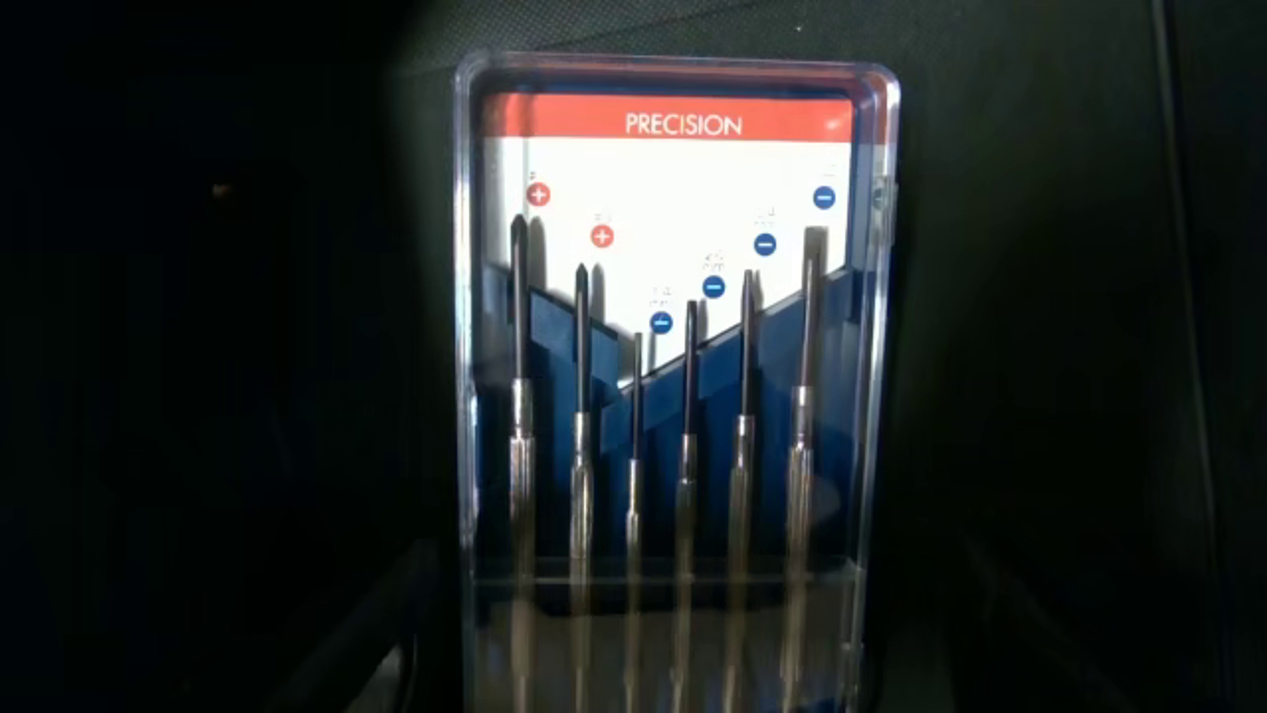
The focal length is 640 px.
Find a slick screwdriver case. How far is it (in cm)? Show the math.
Pixel: (676, 191)
Endpoints: (458, 382), (881, 382)
Size in pixels = 881 - 458 = 423 px
Physical size ~ 8.1 cm
Distance = focal length * physical size / size in pixels = 640 * 8.1 / 423 = 12.3 cm
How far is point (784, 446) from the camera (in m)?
0.125
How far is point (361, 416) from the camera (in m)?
0.121
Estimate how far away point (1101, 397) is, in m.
0.127
